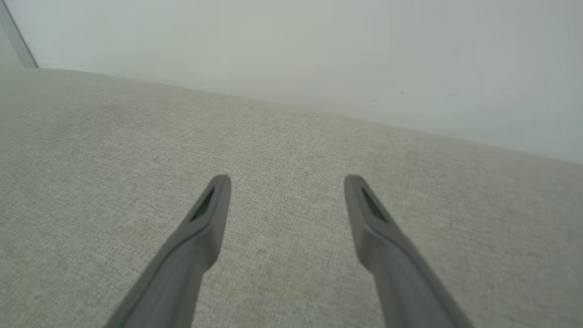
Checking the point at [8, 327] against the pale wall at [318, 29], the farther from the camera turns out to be the pale wall at [318, 29].
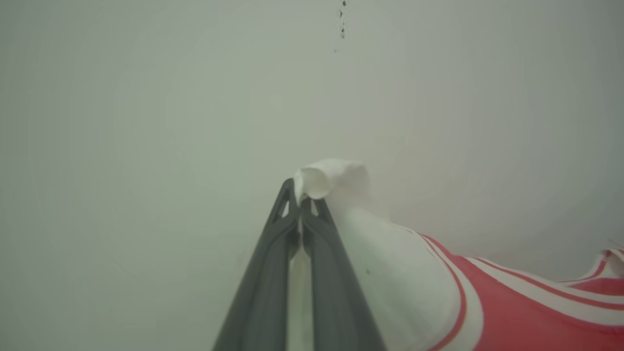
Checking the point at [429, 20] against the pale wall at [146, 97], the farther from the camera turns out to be the point at [429, 20].
